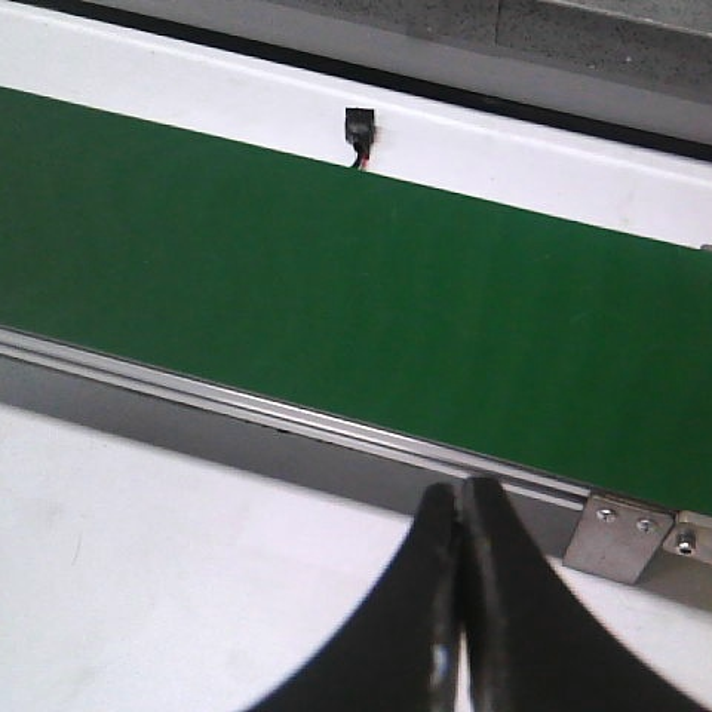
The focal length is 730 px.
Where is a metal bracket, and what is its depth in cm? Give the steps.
Position in the image: (619, 534)
Edges: (577, 525), (655, 551)
Size in the image = sqrt((655 - 577)^2 + (551 - 525)^2) = 82 px
Physical size ≈ 3.3 cm
Depth = focal length * physical size / size in the image = 730 * 3.3 / 82 = 29.4 cm
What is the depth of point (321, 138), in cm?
51.5
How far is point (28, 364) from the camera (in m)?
0.324
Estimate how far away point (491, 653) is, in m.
0.072
